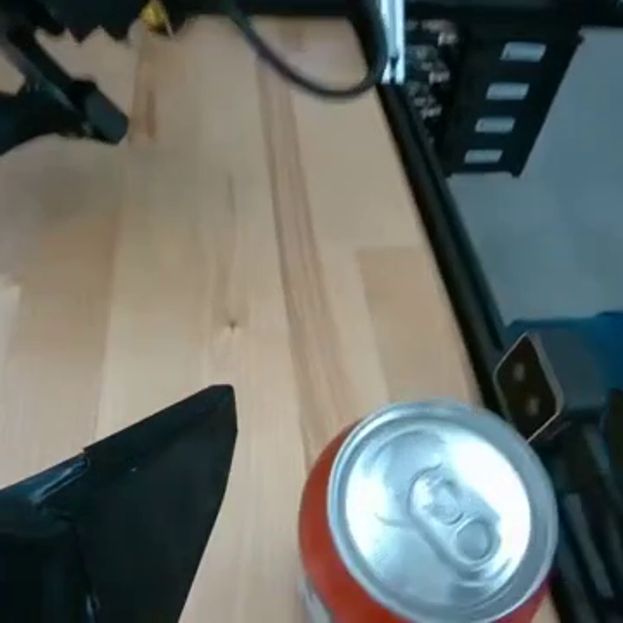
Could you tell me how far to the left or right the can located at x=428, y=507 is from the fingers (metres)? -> Right 0.008 meters
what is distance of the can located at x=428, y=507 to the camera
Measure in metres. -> 0.130 meters
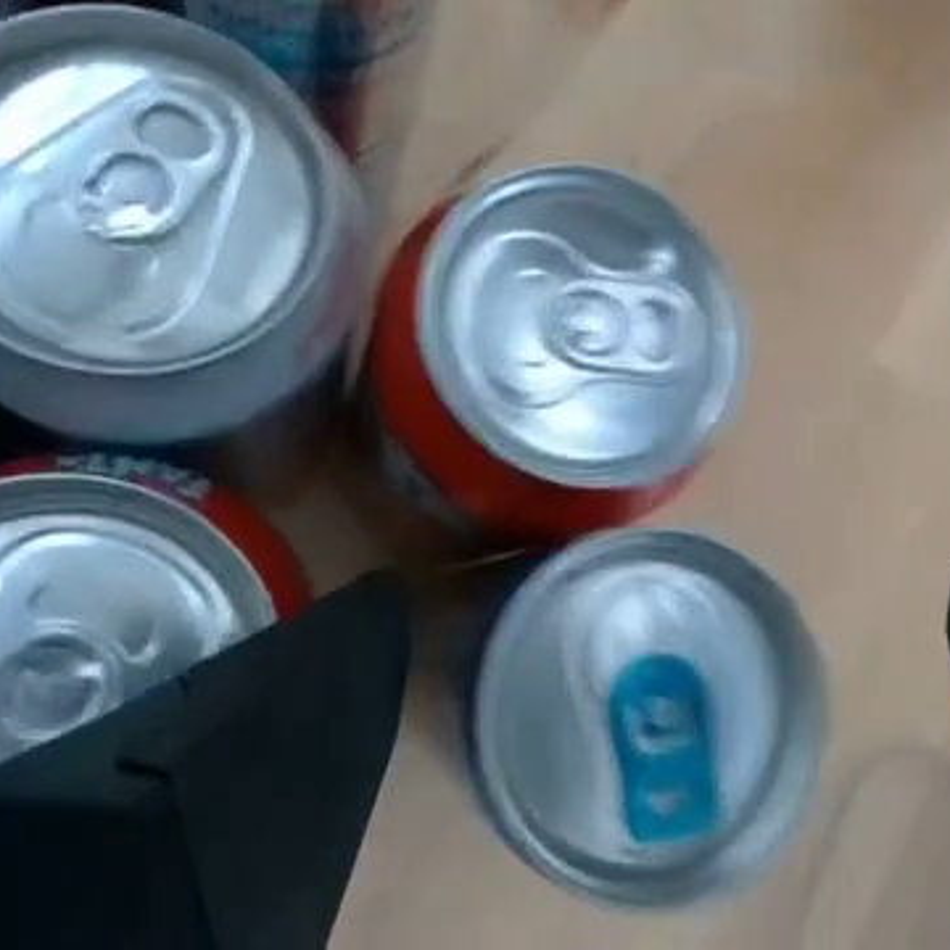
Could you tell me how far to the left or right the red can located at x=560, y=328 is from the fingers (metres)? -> Left 0.017 meters
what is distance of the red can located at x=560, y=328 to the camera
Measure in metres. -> 0.134 meters
